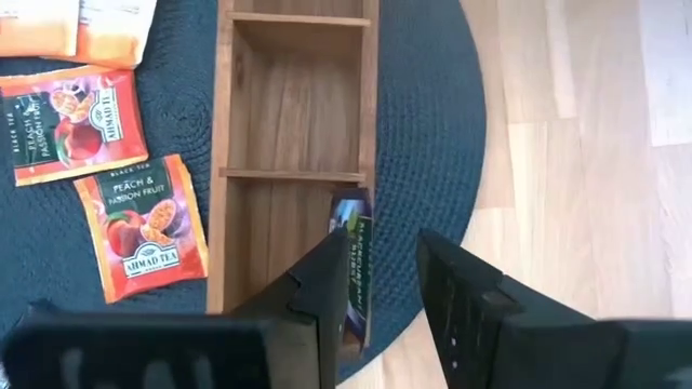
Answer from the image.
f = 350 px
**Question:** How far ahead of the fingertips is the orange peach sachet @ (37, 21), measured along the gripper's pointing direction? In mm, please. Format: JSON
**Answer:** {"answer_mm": 135}

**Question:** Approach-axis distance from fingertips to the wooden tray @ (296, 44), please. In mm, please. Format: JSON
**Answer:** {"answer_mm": 119}

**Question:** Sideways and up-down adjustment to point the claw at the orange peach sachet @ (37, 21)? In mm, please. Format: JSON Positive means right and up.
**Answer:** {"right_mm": -196, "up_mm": 79}

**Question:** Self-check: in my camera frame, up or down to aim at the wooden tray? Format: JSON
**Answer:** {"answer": "up"}

